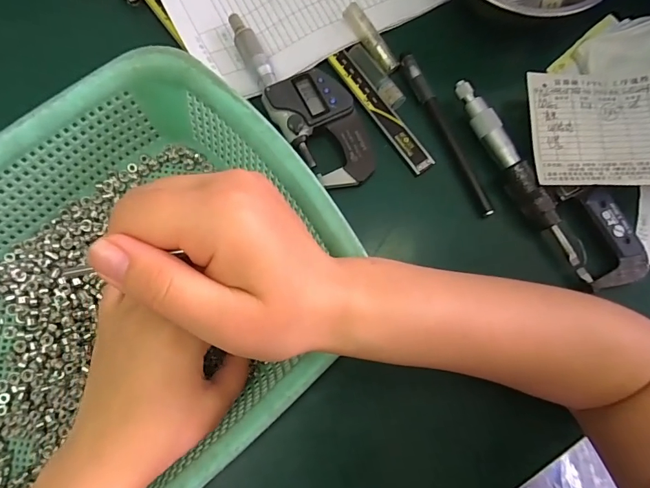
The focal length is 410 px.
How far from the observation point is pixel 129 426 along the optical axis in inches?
7.39

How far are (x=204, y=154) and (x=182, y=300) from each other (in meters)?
0.194

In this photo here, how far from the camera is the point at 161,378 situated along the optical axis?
0.193m

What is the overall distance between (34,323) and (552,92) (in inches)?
15.89

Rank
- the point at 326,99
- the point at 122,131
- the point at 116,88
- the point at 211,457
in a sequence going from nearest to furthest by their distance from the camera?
1. the point at 211,457
2. the point at 116,88
3. the point at 122,131
4. the point at 326,99

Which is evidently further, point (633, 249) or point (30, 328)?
point (633, 249)

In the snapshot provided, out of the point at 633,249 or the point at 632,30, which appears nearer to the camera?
the point at 633,249

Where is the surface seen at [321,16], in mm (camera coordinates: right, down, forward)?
(-4, -179, 335)

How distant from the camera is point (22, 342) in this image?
265 millimetres

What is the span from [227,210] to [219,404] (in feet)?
0.445

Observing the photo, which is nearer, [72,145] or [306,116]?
[72,145]

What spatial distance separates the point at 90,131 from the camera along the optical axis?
25.8 centimetres

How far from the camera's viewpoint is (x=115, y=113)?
0.854ft

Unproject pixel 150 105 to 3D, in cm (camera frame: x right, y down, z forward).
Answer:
(-11.7, -9.2, 27.1)

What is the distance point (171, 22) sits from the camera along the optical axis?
32.8 cm

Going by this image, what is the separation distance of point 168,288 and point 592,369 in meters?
0.210

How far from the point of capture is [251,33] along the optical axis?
320 mm

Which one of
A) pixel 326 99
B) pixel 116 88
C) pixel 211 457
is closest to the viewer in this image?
pixel 211 457

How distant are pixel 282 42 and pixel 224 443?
29.4 centimetres

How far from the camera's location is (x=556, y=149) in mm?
306

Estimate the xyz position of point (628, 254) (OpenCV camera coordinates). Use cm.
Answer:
(20.9, 0.8, 29.9)

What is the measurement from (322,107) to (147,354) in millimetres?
208

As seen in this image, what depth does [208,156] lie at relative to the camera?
0.995 feet
